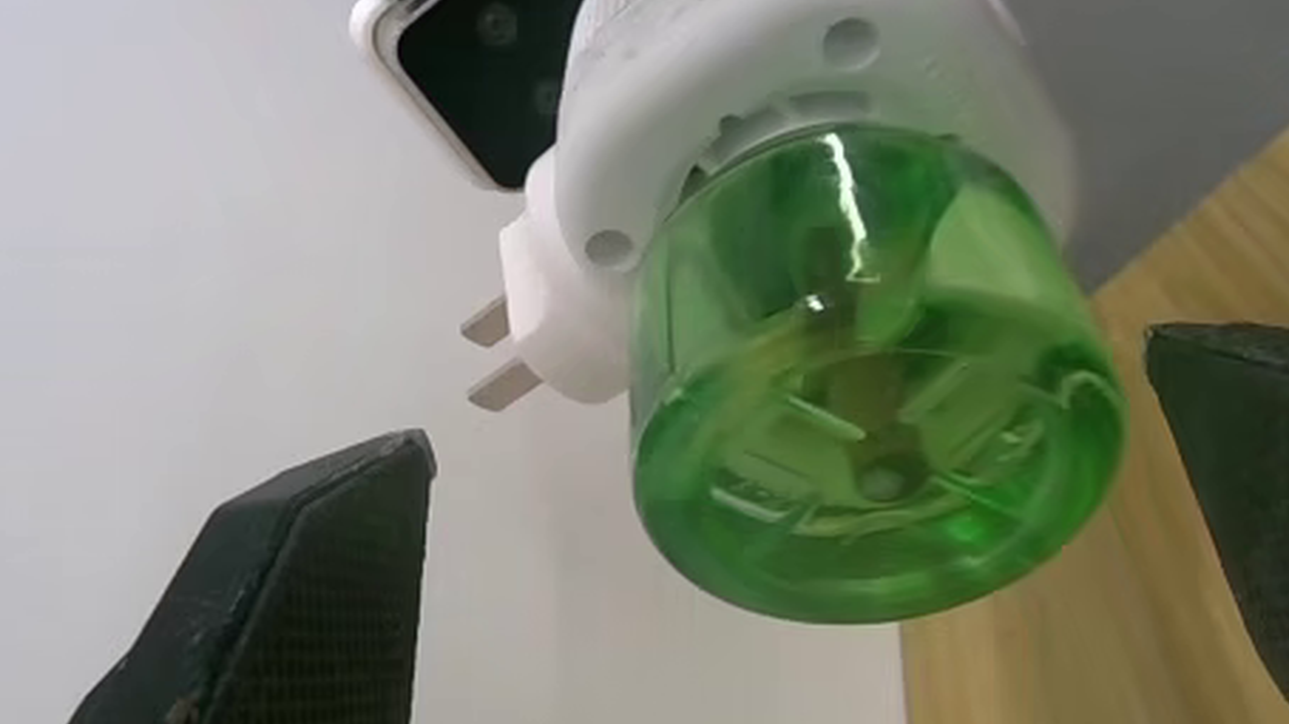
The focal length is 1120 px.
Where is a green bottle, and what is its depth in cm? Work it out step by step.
Location: (878, 418)
Edges: (877, 129), (877, 620)
Span in pixels = 620 - 129 = 491 px
Actual span ≈ 4.9 cm
Distance = focal length · actual span / span in pixels = 1120 · 4.9 / 491 = 11.2 cm
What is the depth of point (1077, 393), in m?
0.100
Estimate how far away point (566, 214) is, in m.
0.128
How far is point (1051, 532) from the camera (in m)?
0.108
